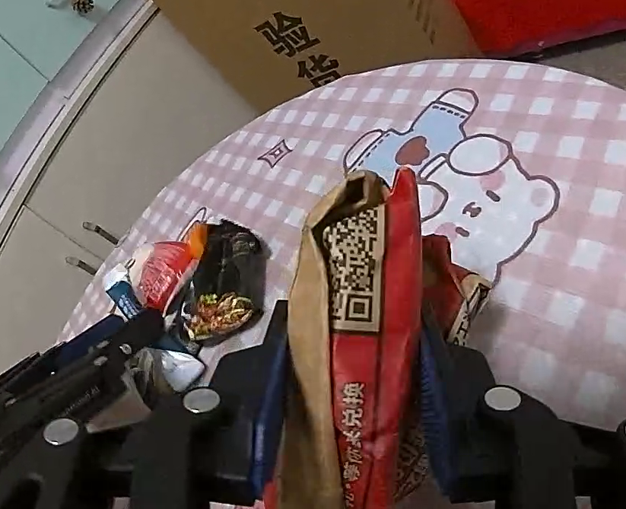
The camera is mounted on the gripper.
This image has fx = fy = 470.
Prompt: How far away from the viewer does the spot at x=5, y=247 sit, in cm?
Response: It's about 65 cm away.

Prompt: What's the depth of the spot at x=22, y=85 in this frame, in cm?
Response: 74 cm.

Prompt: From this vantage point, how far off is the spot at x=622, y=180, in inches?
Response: Close to 6 in.

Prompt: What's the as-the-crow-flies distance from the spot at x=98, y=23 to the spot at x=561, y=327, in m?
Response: About 1.05 m apart.

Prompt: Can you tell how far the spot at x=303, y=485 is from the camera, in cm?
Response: It's about 9 cm away.

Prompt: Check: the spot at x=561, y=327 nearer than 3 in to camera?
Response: No

